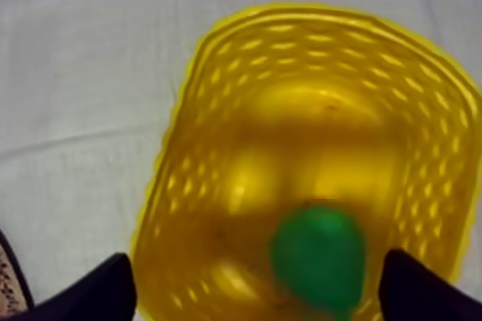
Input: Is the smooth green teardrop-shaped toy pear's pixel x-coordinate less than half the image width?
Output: no
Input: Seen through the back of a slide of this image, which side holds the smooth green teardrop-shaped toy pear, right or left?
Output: left
